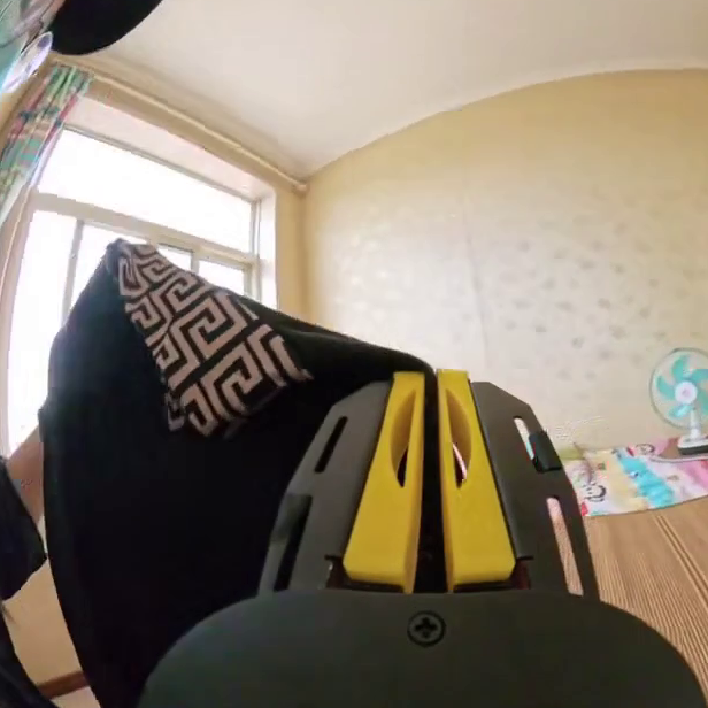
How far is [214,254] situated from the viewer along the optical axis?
8.952 feet

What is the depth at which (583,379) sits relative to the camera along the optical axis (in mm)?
1711

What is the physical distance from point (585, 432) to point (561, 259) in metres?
1.191

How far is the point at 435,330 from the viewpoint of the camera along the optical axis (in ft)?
7.798

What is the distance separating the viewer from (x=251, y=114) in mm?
2312

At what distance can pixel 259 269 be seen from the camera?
3086 millimetres

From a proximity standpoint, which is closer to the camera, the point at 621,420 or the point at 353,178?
the point at 621,420

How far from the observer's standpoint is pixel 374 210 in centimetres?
272.7

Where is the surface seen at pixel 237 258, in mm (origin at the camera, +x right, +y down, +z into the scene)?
(-1115, -893, 2919)

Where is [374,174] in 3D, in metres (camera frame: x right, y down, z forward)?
(0.121, -1.655, 2.736)

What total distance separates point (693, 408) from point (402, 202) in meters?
2.622

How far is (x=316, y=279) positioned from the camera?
311.7 centimetres

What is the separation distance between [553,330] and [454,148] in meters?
1.672

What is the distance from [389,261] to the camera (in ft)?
8.629

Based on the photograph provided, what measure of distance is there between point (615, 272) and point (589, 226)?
14.31 inches

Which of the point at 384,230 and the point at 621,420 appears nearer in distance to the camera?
the point at 621,420

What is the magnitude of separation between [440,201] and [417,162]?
47.3cm

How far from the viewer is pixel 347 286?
113.78 inches

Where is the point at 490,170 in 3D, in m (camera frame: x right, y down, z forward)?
(0.959, -1.421, 2.077)

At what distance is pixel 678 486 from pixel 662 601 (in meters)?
0.797

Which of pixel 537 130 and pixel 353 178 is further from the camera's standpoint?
pixel 353 178
